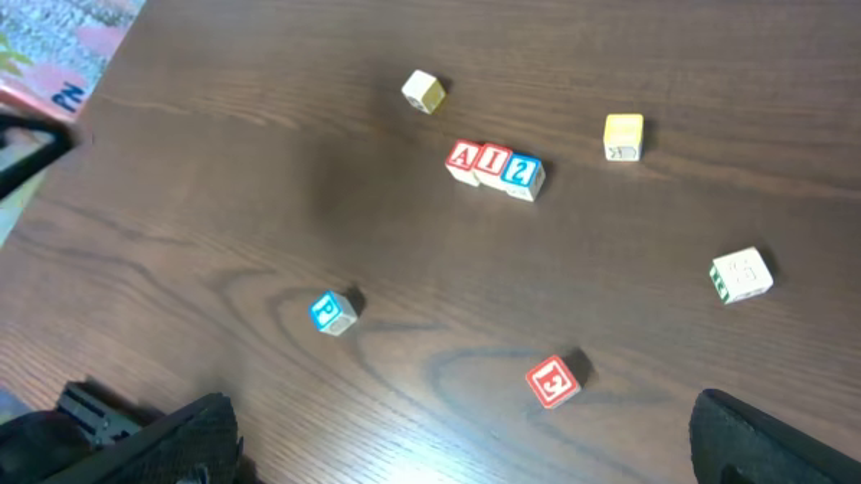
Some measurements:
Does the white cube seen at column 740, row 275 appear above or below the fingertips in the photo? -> above
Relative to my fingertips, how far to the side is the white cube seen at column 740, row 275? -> 20.6 cm to the right
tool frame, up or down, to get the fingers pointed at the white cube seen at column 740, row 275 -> down
